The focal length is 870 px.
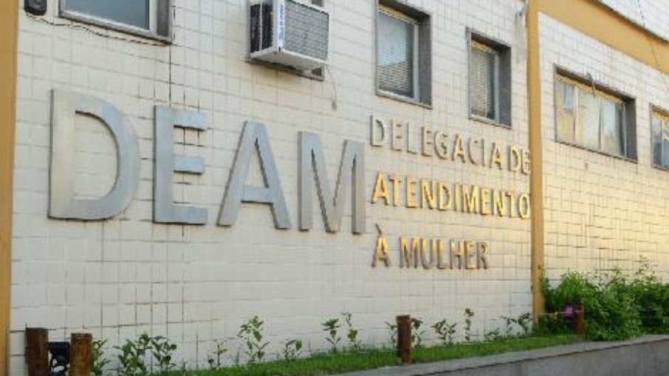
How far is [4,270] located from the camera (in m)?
6.22

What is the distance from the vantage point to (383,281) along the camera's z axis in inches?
378

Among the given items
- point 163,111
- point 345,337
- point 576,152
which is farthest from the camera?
point 576,152

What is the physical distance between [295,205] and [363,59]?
203 cm

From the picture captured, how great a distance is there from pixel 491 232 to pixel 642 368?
2.91 metres

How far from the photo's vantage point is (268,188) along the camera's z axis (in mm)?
8242

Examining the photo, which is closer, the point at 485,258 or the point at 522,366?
the point at 522,366

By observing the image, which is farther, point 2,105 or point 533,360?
point 533,360

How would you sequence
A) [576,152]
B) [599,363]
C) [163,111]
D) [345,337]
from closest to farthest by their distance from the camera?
[163,111]
[345,337]
[599,363]
[576,152]

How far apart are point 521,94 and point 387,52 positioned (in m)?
2.82

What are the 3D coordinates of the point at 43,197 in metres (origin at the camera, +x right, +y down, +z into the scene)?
(-2.17, 0.07, 6.52)

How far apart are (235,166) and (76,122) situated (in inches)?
64.3

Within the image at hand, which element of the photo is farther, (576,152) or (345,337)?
(576,152)

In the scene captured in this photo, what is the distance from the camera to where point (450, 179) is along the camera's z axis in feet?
35.2

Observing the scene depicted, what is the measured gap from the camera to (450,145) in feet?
35.5

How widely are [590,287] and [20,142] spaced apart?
28.6 feet

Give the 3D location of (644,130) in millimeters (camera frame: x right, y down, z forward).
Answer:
(5528, -1028, 15602)

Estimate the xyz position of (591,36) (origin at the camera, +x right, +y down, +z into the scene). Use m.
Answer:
(4.19, -2.47, 14.25)

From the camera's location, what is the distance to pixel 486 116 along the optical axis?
11867 millimetres

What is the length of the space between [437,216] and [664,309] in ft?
17.0

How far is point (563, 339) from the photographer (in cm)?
1139

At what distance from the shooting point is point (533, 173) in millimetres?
12266

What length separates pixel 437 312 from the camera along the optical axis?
34.0 feet
